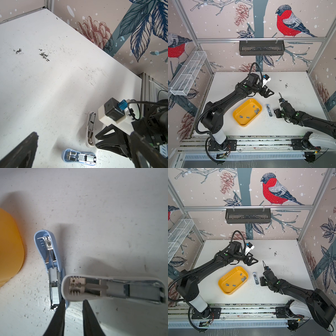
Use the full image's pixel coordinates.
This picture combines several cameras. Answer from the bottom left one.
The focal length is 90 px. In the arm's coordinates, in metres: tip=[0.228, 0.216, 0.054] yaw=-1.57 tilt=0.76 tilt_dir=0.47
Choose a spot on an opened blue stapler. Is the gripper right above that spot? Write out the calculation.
Opened blue stapler: pixel (40, 247)
Going straight down, the gripper lands at: (76, 301)
Offset right in the image: about -0.054 m
Offset up in the image: about 0.062 m
Image right, in the arm's axes = (cos(yaw), sin(yaw)) = (cos(-1.57), sin(-1.57)) = (0.001, -1.000)
Image up, in the arm's axes = (-sin(yaw), cos(yaw)) = (1.000, 0.001)
Move = offset right * image right + offset up * image up = -0.054 * (0.001, -1.000) + 0.062 * (1.000, 0.001) = (0.062, 0.054) m
Goal = tip + move = (0.228, 0.216) + (0.062, 0.054) = (0.290, 0.270) m
Distance to move = sqrt(0.062^2 + 0.054^2) = 0.082 m
Lined up (within 0.02 m)? 0.082 >= 0.02, so no
